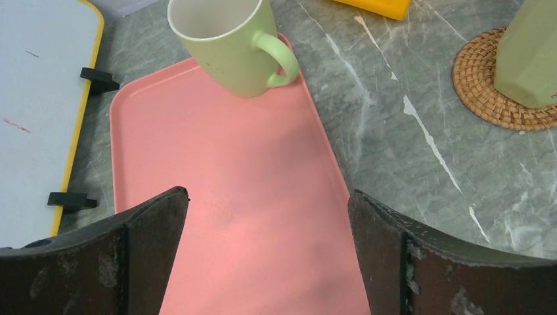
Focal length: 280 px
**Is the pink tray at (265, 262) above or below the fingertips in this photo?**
Below.

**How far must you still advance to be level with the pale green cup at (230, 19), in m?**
0.193 m.

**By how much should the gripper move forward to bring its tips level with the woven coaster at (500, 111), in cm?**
10.6 cm.

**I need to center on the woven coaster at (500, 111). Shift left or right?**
Right.

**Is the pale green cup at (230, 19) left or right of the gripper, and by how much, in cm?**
Left 4.1 cm.

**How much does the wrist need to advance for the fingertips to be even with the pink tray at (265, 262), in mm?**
5 mm.

